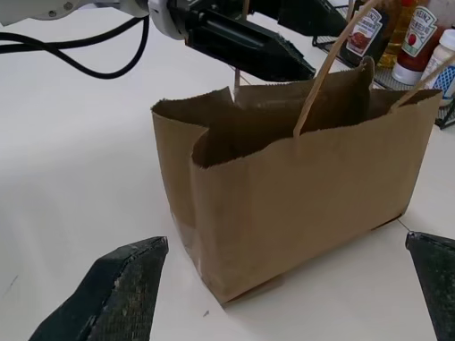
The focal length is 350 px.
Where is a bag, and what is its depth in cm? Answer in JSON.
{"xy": [265, 196], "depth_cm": 23.7}
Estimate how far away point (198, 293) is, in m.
0.29
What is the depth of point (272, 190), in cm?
23.7
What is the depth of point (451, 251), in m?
0.08
